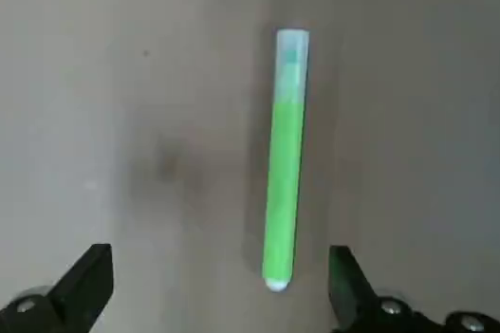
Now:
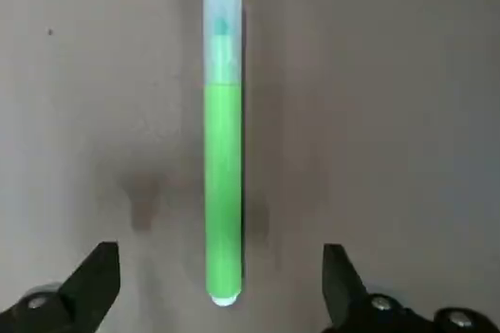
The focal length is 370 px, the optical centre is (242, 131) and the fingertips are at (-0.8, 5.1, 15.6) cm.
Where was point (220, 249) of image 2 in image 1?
[276, 239]
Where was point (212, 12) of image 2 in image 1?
[284, 45]
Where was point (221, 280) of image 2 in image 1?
[276, 266]
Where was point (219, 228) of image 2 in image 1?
[277, 221]
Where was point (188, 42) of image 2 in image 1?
[262, 66]
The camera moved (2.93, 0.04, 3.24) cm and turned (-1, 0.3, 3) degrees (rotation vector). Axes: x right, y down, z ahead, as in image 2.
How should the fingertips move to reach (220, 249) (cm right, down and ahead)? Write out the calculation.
Same point in image 1: (276, 239)
Lens distortion: small
Corrected for the turn = (276, 239) rotated by (1, -0.3, -3) degrees = (279, 230)
Disparity in x = 279 - 220 = 59 px
Pixels from centre = 279 - 242 = 37 px
Depth = (focal length × move right - pixels from centre × move ahead) / disparity = (370 × 2.93 - 37 × 3.24) / 59 = (1084.1 - 119.88) / 59 = 964.22 / 59 = 16.3 cm
Right of the camera = (x - centre x) × depth / focal length = (220 - 242) × 16.3 / 370 = -1.0 cm
Down from the camera = (y - centre y) × depth / focal length = (249 - 131) × 16.3 / 370 = 5.2 cm
From the fingertips = (right, down, depth) - fingertips = (-1.0, 5.2, 16.3) - (-0.8, 5.1, 15.6) = (-0.2, 0.1, 0.7) cm
If I closed now, would that point be between the fingertips? maybe
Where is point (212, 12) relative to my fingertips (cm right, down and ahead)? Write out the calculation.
Same point in image 1: (284, 45)
Lens distortion: small
Corrected for the turn = (284, 45) rotated by (1, -0.3, -3) degrees = (277, 36)
Disparity in x = 277 - 212 = 65 px
Pixels from centre = 277 - 242 = 35 px
Depth = (focal length × move right - pixels from centre × move ahead) / disparity = (370 × 2.93 - 35 × 3.24) / 65 = (1084.1 - 113.4) / 65 = 970.7 / 65 = 14.9 cm
Right of the camera = (x - centre x) × depth / focal length = (212 - 242) × 14.9 / 370 = -1.2 cm
Down from the camera = (y - centre y) × depth / focal length = (12 - 131) × 14.9 / 370 = -4.8 cm
From the fingertips = (right, down, depth) - fingertips = (-1.2, -4.8, 14.9) - (-0.8, 5.1, 15.6) = (-0.4, -9.9, -0.7) cm
If I closed now, would that point be between the fingertips? no
